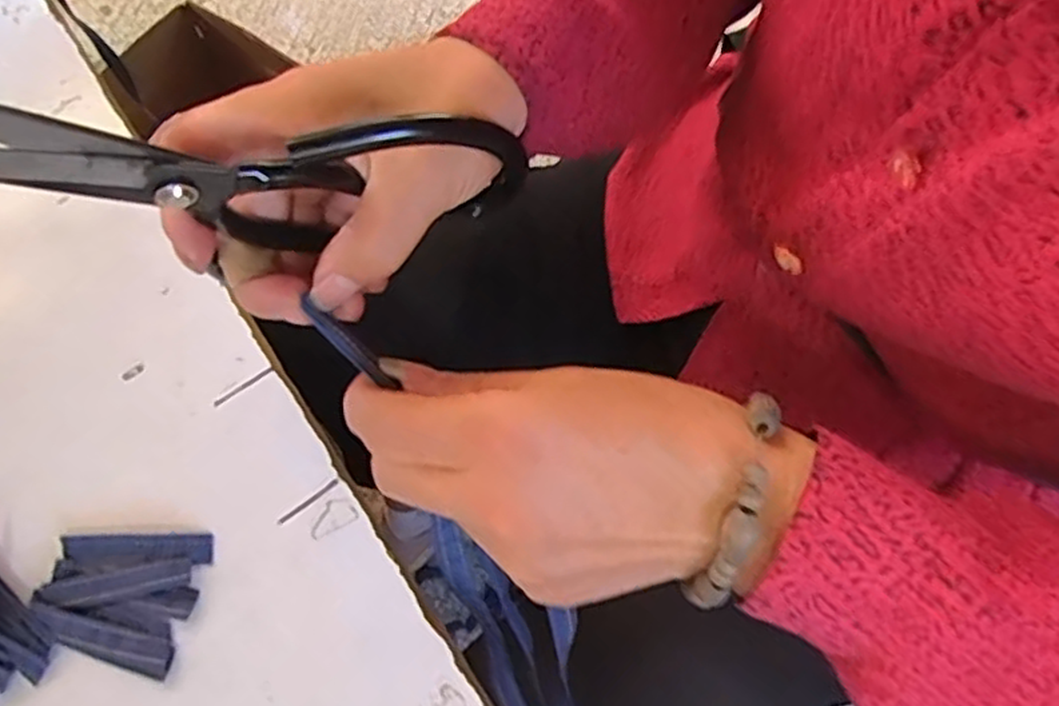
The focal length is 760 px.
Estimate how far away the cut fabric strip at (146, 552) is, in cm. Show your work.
Edge pixels: (61, 551), (214, 548)
True span ≈ 5.8 cm
Span in pixels = √((214 - 61)² + (551 - 548)²) = 153 px
Depth = focal length · true span / span in pixels = 760 · 5.8 / 153 = 28.8 cm
